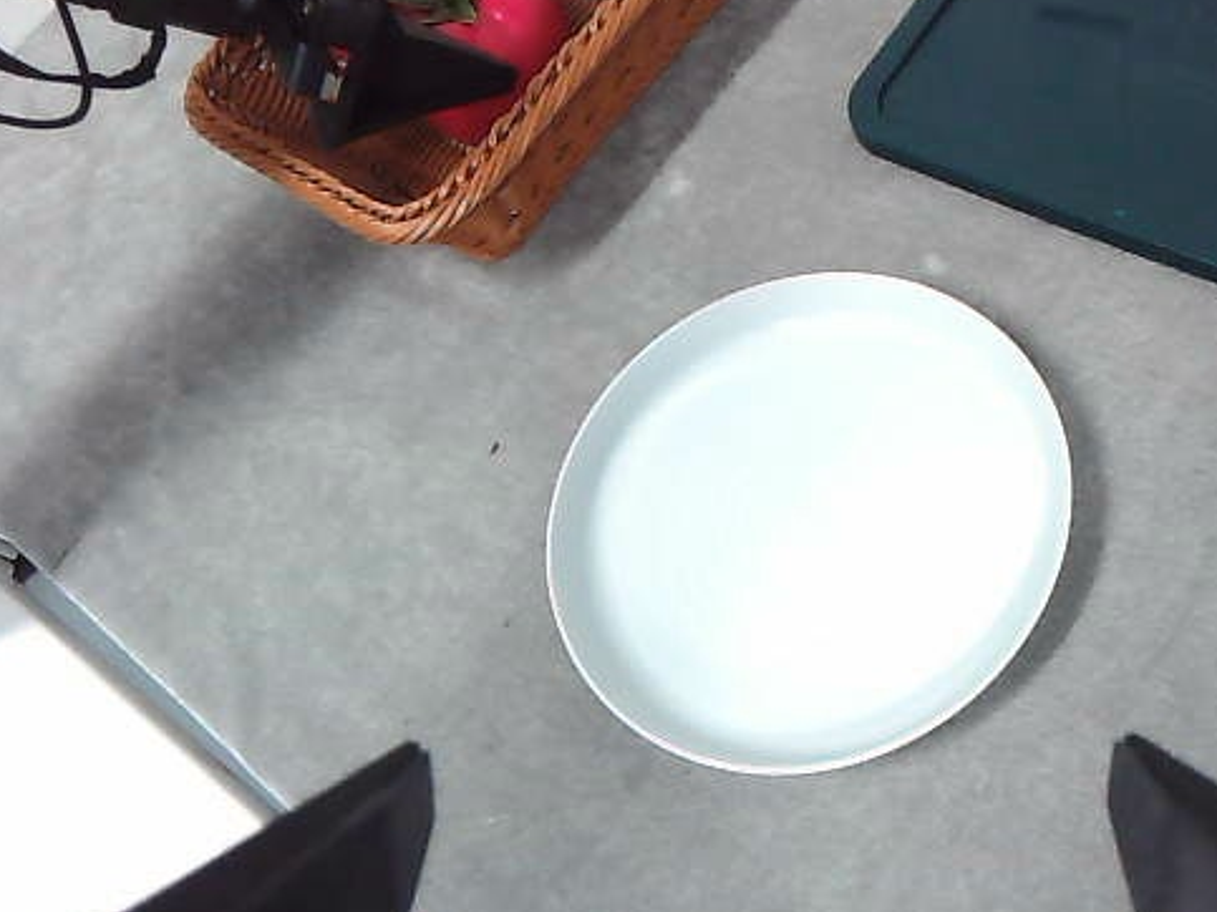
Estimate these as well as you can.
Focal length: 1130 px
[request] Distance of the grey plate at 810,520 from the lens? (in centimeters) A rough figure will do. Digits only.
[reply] 40
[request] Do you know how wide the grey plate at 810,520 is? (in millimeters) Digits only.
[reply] 185
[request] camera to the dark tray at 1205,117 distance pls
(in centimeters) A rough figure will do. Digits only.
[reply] 42
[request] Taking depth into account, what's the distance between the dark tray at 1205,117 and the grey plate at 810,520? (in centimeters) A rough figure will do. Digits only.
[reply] 21
